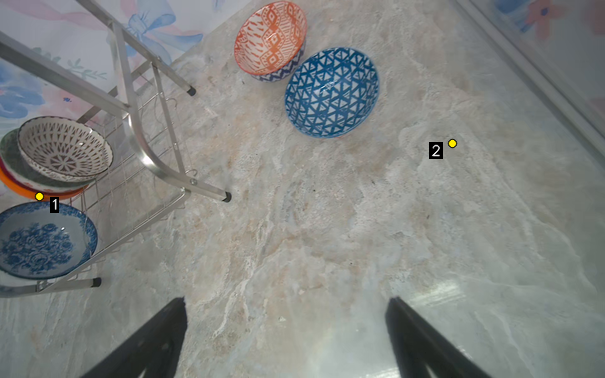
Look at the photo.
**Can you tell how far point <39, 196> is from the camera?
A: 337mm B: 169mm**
A: 337mm

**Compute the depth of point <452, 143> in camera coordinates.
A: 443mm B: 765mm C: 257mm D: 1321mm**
C: 257mm

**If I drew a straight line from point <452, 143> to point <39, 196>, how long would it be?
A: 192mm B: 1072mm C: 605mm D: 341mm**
C: 605mm

